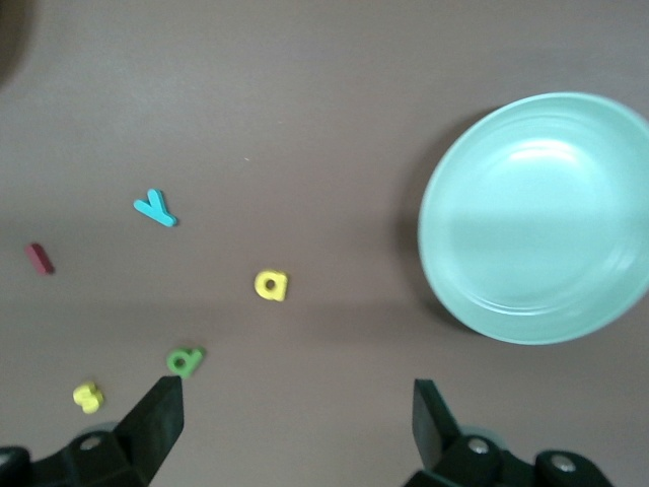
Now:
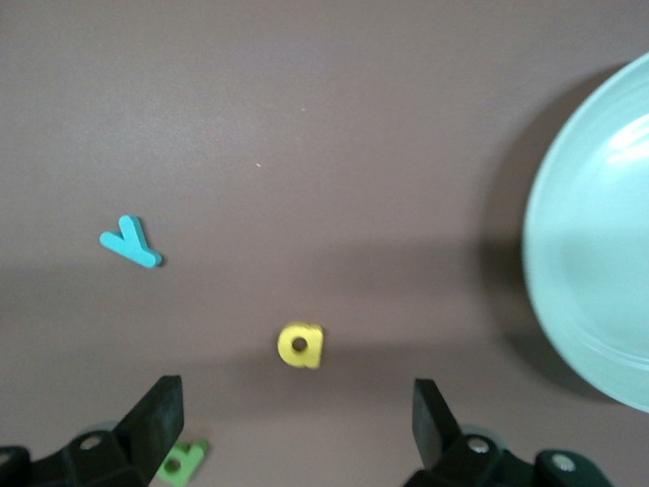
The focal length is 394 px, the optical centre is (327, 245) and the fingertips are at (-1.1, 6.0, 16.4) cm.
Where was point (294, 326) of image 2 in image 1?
[267, 271]
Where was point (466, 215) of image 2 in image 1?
[389, 203]
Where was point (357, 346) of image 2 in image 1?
[311, 288]
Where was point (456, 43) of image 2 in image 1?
[387, 82]
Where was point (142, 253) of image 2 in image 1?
[163, 216]
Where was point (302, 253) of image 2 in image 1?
[275, 221]
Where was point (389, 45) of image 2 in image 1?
[342, 79]
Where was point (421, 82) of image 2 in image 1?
[362, 107]
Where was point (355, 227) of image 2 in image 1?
[313, 206]
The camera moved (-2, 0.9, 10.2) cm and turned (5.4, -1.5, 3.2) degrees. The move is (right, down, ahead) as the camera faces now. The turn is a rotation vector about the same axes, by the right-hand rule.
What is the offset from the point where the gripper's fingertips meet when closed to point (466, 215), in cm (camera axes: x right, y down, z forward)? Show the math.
Same point in image 1: (389, 203)
Lens distortion: small
Corrected for the turn = (389, 203) rotated by (-5.4, 1.5, -3.2) degrees = (398, 237)
Disparity in x = 398 - 466 = -68 px
Pixels from centre = 398 - 327 = 71 px
Depth = (focal length * move right - pixels from centre * move ahead) / disparity = (394 * (-2) - 71 * 10.2) / (-68) = (-788 - 724.2) / (-68) = -1512.2 / (-68) = 22.2 cm
Right of the camera = (x - centre x) * depth / focal length = (466 - 327) * 22.2 / 394 = 7.8 cm
Down from the camera = (y - centre y) * depth / focal length = (215 - 245) * 22.2 / 394 = -1.7 cm
Offset = (right, down, depth) - fingertips = (7.8, -1.7, 22.2) - (-1.1, 6.0, 16.4) = (8.9, -7.7, 5.8) cm
Between the fingers? no
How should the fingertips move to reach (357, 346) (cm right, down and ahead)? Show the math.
Same point in image 1: (311, 288)
Lens distortion: small
Corrected for the turn = (311, 288) rotated by (-5.4, 1.5, -3.2) degrees = (325, 327)
Disparity in x = 325 - 357 = -32 px
Pixels from centre = 325 - 327 = -2 px
Depth = (focal length * move right - pixels from centre * move ahead) / disparity = (394 * (-2) - (-2) * 10.2) / (-32) = (-788 - (-20.4)) / (-32) = -767.6 / (-32) = 24.0 cm
Right of the camera = (x - centre x) * depth / focal length = (357 - 327) * 24.0 / 394 = 1.8 cm
Down from the camera = (y - centre y) * depth / focal length = (346 - 245) * 24.0 / 394 = 6.2 cm
Offset = (right, down, depth) - fingertips = (1.8, 6.2, 24.0) - (-1.1, 6.0, 16.4) = (2.9, 0.2, 7.6) cm
Between the fingers? no
